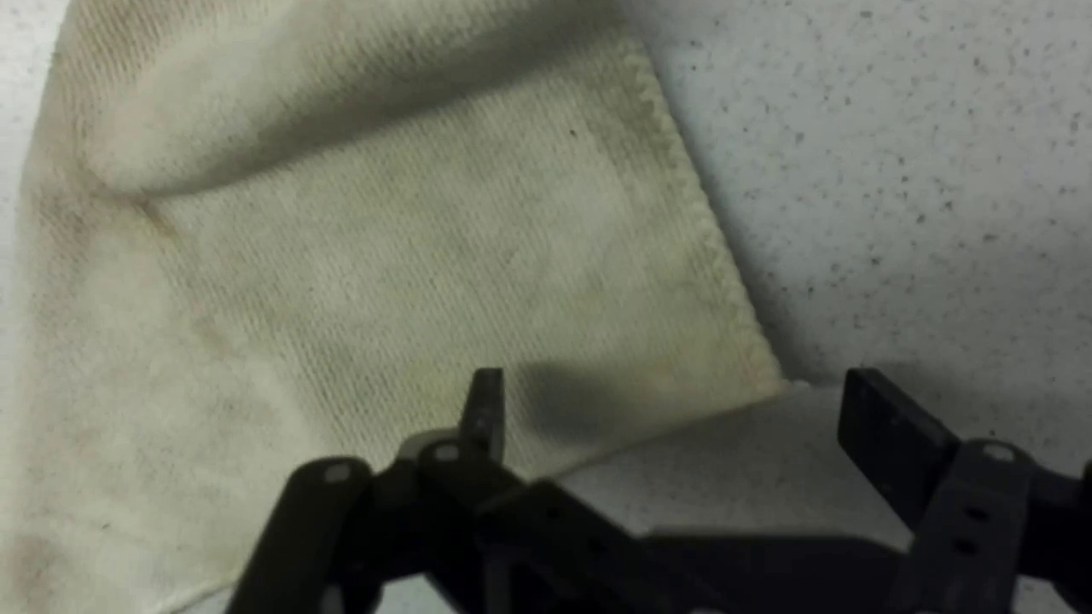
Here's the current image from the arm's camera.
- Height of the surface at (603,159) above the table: 0.0 cm.
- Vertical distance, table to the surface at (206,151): 2.1 cm.
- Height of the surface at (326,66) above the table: 3.3 cm.
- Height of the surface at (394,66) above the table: 3.1 cm.
